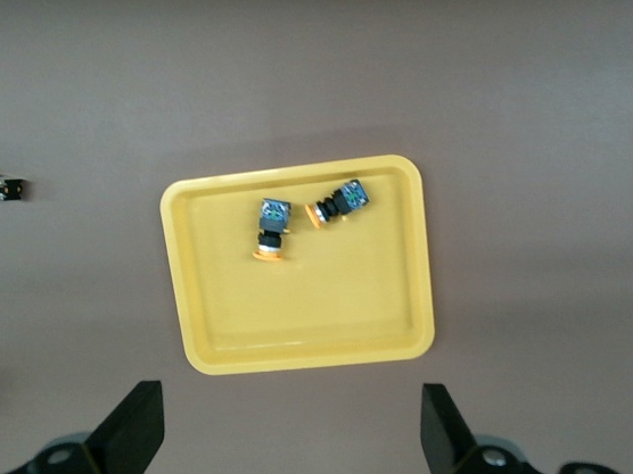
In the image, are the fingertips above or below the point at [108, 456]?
Above.

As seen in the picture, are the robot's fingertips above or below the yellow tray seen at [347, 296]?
Below.

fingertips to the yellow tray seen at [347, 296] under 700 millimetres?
Yes.

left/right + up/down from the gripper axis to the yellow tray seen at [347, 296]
Right: 44 millimetres, down: 73 millimetres.

